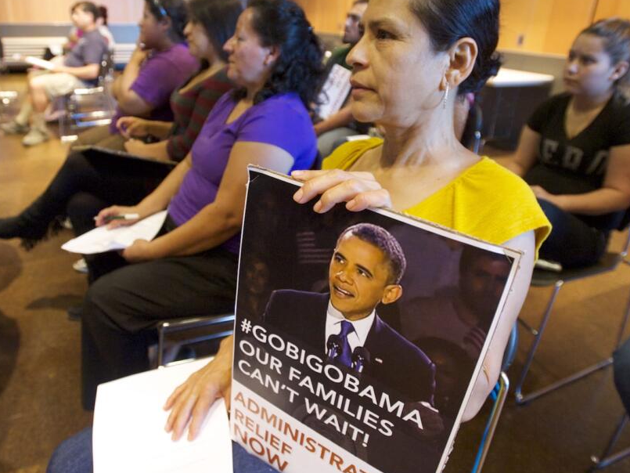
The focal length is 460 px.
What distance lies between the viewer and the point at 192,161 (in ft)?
5.05

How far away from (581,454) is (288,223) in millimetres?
1542

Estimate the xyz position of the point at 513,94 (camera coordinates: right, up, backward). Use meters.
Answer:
(2.01, 1.46, -4.78)

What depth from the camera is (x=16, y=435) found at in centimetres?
144

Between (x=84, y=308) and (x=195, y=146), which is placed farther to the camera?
(x=195, y=146)

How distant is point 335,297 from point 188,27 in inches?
73.0

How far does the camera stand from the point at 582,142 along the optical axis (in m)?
1.75

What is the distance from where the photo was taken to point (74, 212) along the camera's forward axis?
1.81 metres

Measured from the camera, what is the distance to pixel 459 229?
72 cm

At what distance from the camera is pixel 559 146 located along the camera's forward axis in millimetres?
1825

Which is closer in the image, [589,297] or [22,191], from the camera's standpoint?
[589,297]

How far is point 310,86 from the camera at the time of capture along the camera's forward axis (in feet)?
4.82

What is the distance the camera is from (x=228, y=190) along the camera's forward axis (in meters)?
1.24

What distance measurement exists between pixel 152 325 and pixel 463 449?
3.44 ft

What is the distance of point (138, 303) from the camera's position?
1.22 metres

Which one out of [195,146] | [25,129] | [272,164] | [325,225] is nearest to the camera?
[325,225]

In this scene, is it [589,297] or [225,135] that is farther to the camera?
[589,297]

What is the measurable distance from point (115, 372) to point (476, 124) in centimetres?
165

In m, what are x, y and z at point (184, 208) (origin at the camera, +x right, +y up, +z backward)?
(-0.43, 0.09, -1.47)

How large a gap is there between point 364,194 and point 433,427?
27cm

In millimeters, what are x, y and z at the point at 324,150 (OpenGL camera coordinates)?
(52, 537, -2832)

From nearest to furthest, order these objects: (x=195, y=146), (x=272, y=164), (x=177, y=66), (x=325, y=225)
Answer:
1. (x=325, y=225)
2. (x=272, y=164)
3. (x=195, y=146)
4. (x=177, y=66)

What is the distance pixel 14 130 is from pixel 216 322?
15.4 ft
